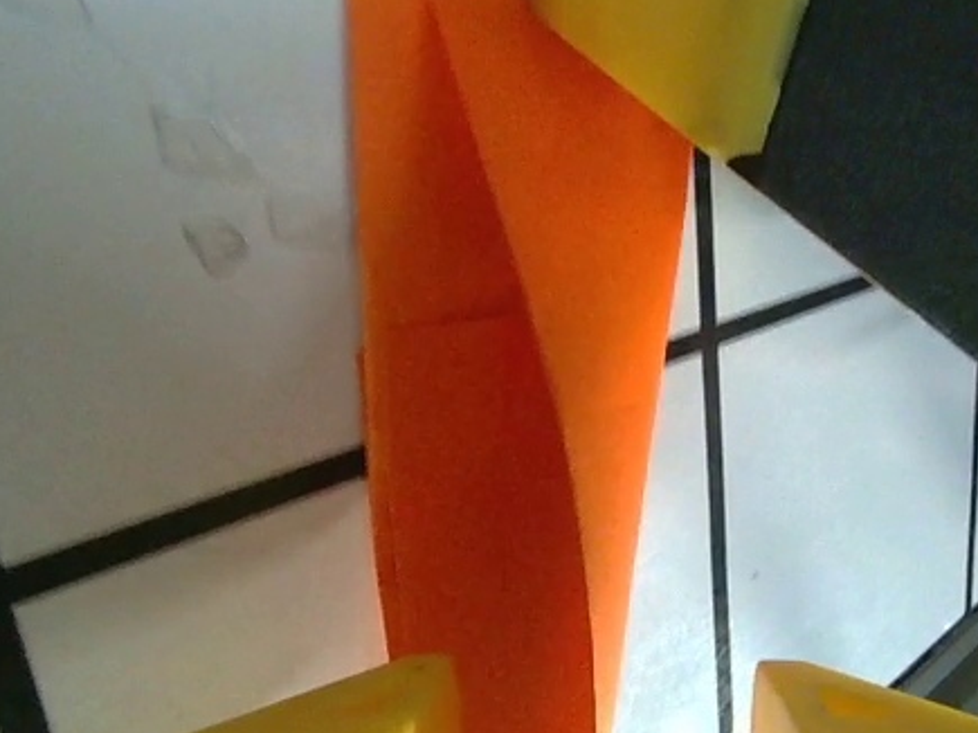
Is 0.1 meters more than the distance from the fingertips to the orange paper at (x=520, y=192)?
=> Yes.
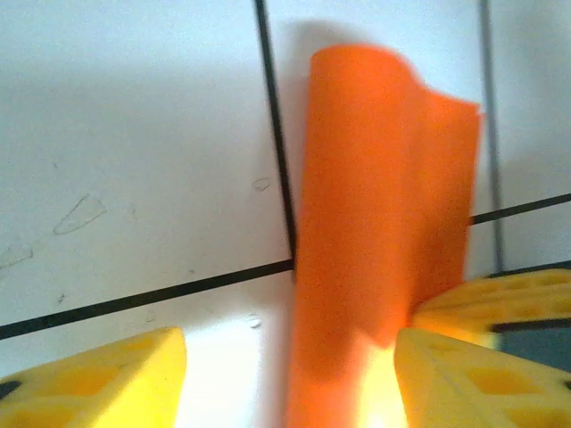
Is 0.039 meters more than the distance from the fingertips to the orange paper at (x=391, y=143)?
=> No.
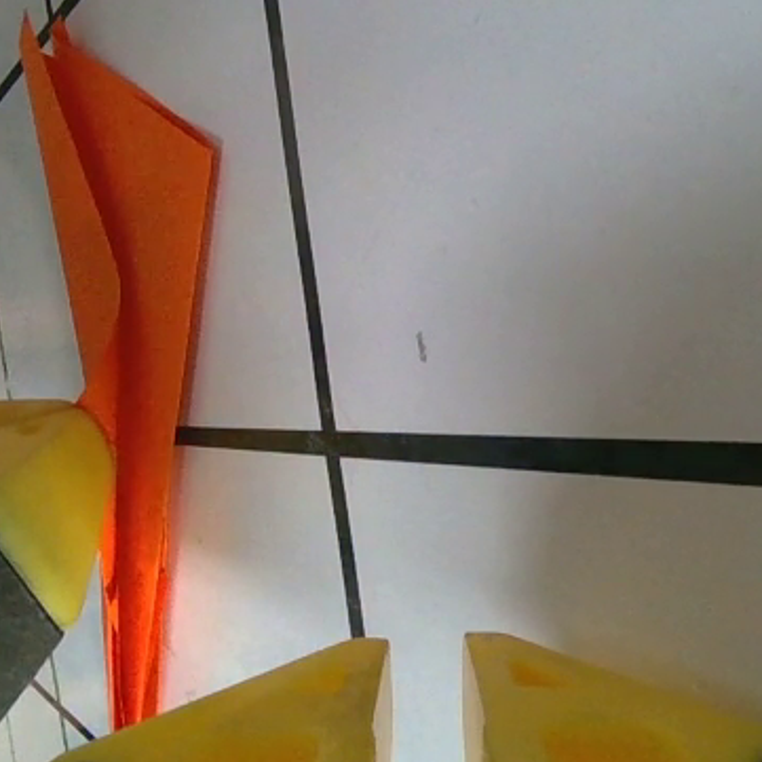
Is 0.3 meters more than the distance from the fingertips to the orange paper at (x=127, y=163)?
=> Yes.
